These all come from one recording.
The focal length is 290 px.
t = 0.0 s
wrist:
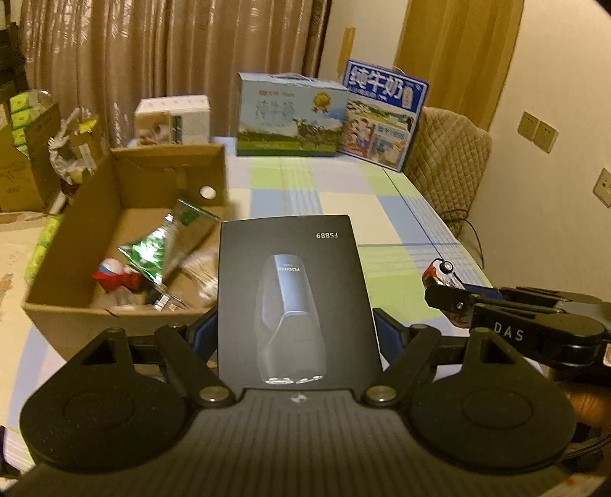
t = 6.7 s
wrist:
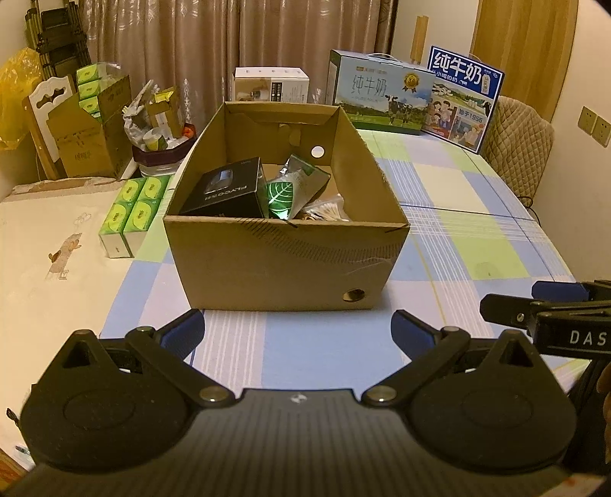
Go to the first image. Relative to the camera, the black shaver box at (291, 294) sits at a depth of 0.136 m.
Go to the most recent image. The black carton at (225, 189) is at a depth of 0.271 m.
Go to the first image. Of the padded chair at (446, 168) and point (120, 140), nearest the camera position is the padded chair at (446, 168).
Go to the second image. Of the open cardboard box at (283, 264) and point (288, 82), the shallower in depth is the open cardboard box at (283, 264).
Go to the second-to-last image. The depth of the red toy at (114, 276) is 0.314 m.
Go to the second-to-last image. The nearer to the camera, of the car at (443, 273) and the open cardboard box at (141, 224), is the car.
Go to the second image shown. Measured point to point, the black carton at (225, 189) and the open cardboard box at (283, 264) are 0.093 m apart.
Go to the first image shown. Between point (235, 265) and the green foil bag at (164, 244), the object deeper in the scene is the green foil bag at (164, 244).
